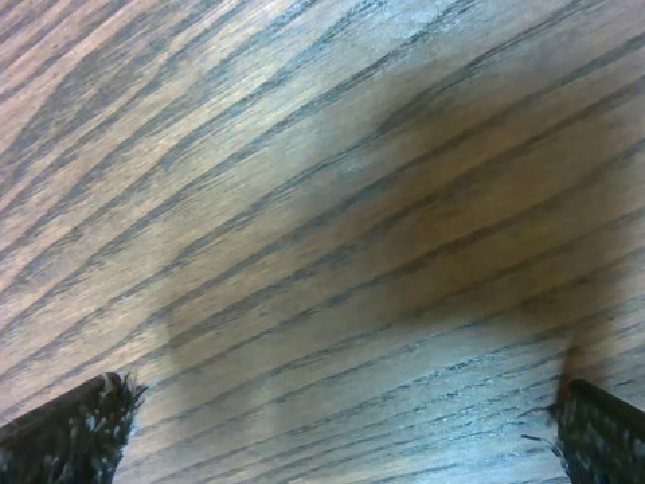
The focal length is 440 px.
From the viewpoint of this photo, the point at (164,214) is 10.8 centimeters away.
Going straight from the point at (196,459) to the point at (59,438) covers 6.1 centimeters.
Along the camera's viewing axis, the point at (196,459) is 12.7 centimeters out.
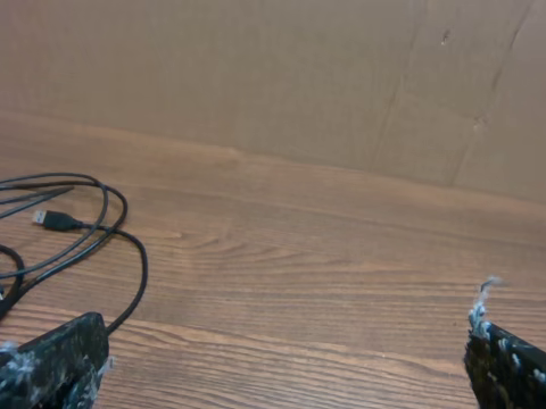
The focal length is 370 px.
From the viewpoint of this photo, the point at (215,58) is 56.0 centimeters away.
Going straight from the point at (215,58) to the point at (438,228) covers 40.8 centimeters.
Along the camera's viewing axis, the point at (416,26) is 51.9 centimeters out.
